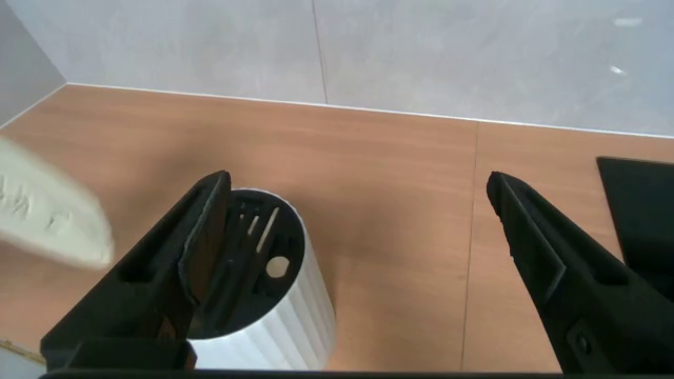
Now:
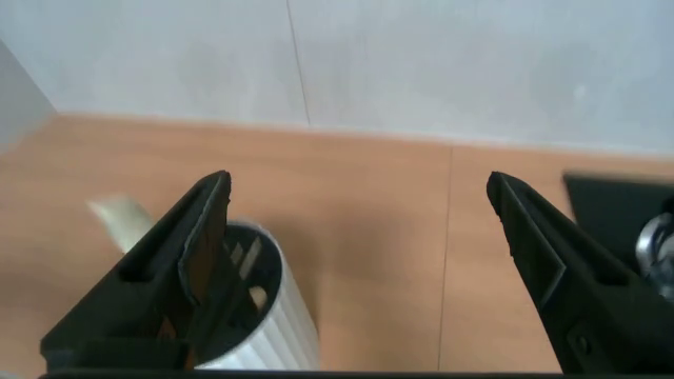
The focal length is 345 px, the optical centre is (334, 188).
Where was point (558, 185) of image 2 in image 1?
[591, 170]
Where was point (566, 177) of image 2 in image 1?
[599, 162]
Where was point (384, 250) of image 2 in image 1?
[405, 232]
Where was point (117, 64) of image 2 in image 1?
[128, 33]
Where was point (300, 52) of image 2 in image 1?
[320, 21]
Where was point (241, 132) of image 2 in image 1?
[256, 106]
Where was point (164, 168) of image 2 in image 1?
[177, 143]
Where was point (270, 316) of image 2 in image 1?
[287, 297]
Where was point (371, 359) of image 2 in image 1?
[391, 345]
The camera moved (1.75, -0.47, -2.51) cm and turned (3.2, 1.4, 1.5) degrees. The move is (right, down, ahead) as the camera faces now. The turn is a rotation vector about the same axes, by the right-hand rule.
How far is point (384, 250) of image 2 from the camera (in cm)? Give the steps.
Same point in image 1: (405, 232)
Lens distortion: small
Without the rotation = (405, 232) rotated by (-3.2, -1.4, -1.5) degrees = (398, 250)
Disparity in x = 398 − 384 = 14 px
Pixels from centre = 398 − 334 = 64 px
Depth = (focal length × move right − pixels from centre × move ahead) ÷ disparity = (345 × 1.75 − 64 × (-2.51)) ÷ 14 = (603.75 − (-160.64)) ÷ 14 = 764.39 ÷ 14 = 54.6 cm
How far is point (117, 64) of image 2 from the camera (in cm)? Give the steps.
Same point in image 1: (128, 33)
Lens distortion: small
Without the rotation = (128, 33) rotated by (-3.2, -1.4, -1.5) degrees = (118, 59)
Disparity in y = 59 − 64 = -5 px, too small to triangulate
Depth by eye ≈ 79.2 cm
